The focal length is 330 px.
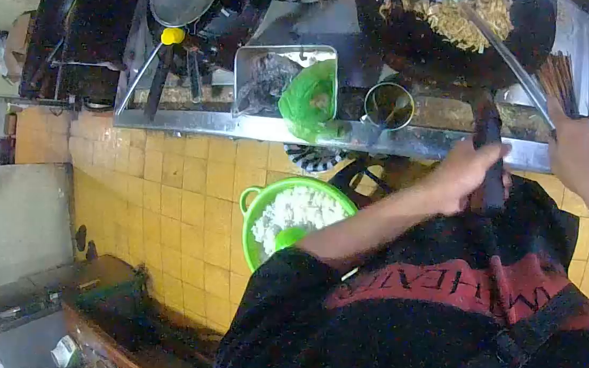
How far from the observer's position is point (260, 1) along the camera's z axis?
2.566 feet

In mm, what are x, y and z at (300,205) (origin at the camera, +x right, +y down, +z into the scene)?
(16, 58, 871)

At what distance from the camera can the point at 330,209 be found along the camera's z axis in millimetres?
830

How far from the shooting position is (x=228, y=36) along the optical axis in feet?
2.701

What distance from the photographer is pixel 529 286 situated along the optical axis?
8.11 inches

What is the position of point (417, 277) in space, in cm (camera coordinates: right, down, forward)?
(9.9, 7.9, 25.3)

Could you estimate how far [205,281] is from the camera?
1.827m

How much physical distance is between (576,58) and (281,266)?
2.432 ft

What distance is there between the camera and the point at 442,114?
676mm

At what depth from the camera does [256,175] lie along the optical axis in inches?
64.99

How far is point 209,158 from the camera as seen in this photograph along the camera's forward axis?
1764mm

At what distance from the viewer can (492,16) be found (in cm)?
48.6

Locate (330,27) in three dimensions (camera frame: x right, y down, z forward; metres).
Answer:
(0.074, -0.378, 0.730)
